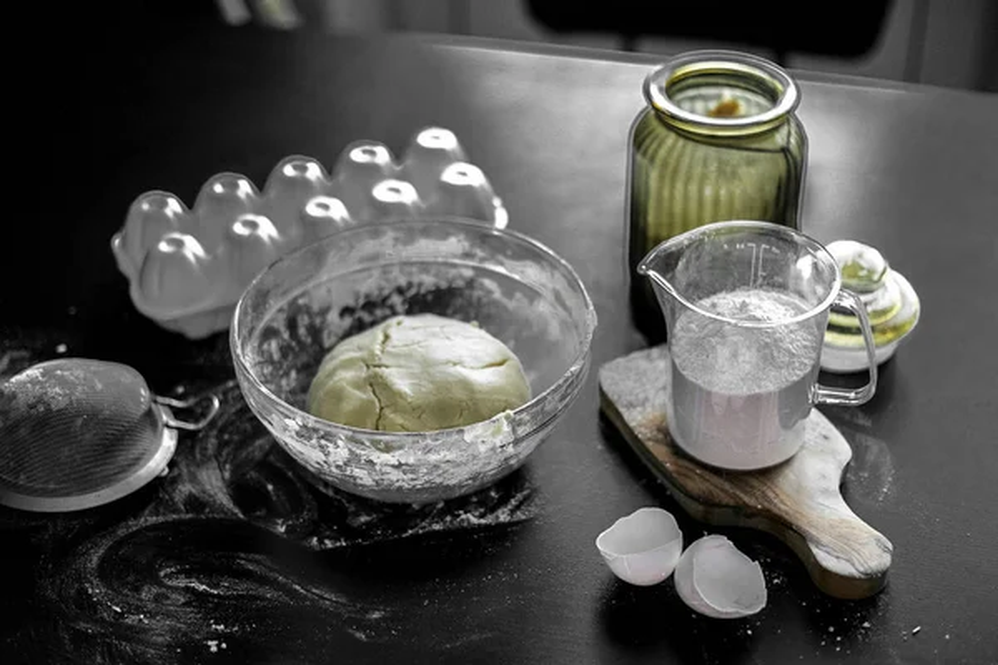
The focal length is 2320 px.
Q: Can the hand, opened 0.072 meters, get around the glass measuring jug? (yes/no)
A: No.
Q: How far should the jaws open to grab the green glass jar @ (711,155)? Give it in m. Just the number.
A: 0.11
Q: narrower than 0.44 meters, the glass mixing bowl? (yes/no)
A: Yes.
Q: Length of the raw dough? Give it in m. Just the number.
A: 0.12
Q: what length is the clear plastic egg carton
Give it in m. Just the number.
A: 0.22
